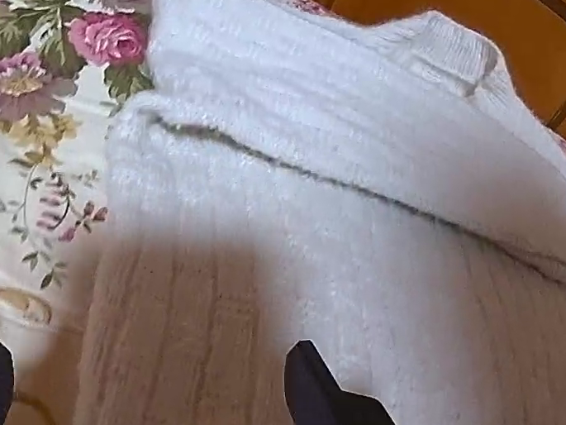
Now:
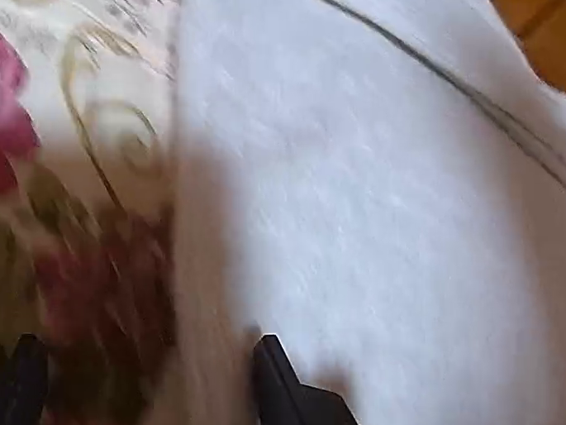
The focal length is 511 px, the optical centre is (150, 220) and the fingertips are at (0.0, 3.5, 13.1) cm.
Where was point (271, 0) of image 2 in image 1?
[225, 196]
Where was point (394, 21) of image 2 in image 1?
[386, 180]
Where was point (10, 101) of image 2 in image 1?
out of view
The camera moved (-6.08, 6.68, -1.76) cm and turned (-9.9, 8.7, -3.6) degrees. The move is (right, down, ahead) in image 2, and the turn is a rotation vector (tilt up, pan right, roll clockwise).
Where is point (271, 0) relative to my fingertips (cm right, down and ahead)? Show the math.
Match in image 1: (225, 196)
Lens distortion: too large to triangulate
Depth by eye ≈ 24.3 cm
Right of the camera ≈ 6.3 cm
Down from the camera ≈ -11.4 cm
Offset = (right, down, depth) − fingertips = (6.3, -11.4, 24.3) − (0.0, 3.5, 13.1) = (6.3, -14.9, 11.2) cm
Between the fingers? no
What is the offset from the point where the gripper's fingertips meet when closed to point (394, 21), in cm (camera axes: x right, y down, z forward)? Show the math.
Match in image 1: (386, 180)
Lens distortion: too large to triangulate
Depth by eye ≈ 27.3 cm
Right of the camera ≈ 15.1 cm
Down from the camera ≈ -12.3 cm
Offset = (right, down, depth) − fingertips = (15.1, -12.3, 27.3) − (0.0, 3.5, 13.1) = (15.1, -15.8, 14.2) cm
Between the fingers? no
